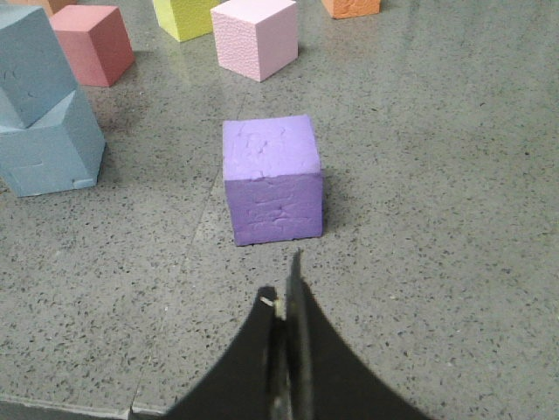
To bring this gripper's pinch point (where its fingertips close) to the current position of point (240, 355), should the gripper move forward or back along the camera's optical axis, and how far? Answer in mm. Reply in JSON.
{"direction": "back", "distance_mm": 37}

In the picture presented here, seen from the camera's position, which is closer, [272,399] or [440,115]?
[272,399]

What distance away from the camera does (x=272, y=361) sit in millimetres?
84

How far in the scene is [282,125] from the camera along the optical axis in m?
0.282

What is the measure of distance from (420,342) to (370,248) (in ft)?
0.217

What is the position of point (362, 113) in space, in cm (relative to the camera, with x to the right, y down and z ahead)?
(7.8, -7.8, 38.7)

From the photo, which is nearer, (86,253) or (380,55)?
(86,253)

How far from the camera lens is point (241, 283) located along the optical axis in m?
0.267

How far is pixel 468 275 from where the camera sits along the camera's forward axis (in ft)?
0.854

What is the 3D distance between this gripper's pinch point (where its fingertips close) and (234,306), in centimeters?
14.5

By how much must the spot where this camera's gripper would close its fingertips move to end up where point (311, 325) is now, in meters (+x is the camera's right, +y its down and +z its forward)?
(0.004, -0.006, -0.027)

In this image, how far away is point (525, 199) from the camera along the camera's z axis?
30.0 centimetres

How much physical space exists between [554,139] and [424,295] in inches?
7.52

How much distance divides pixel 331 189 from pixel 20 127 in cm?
22.2

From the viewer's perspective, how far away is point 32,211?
326 millimetres

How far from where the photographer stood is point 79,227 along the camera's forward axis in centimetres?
31.1

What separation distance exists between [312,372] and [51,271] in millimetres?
261

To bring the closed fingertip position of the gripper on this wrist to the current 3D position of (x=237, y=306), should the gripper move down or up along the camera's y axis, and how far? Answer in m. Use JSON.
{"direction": "down", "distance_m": 0.031}

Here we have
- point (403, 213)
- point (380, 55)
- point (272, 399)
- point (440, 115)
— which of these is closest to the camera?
point (272, 399)

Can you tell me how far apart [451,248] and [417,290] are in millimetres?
40

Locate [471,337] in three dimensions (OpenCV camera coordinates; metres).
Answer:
(0.104, 0.074, 0.233)

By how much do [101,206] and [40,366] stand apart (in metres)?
0.121

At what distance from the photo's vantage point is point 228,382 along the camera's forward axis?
7.2cm

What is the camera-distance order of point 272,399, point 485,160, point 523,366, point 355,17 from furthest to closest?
1. point 355,17
2. point 485,160
3. point 523,366
4. point 272,399

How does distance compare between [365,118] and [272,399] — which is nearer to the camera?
[272,399]

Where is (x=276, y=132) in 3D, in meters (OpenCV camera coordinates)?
(0.000, -0.043, 0.277)

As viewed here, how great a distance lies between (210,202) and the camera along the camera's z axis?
32.0cm
